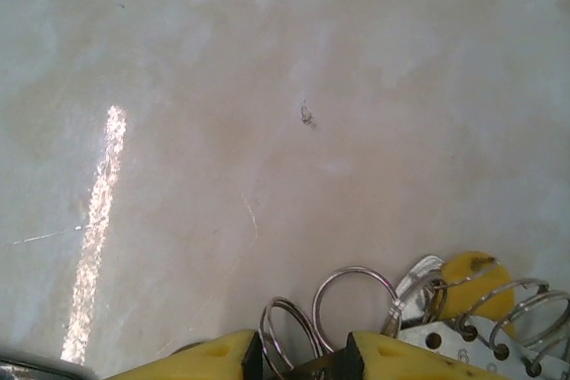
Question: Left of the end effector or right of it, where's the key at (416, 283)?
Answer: right

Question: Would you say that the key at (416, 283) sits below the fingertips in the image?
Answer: no

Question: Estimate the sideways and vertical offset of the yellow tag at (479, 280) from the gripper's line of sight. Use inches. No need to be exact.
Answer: 2in right, then 0in up

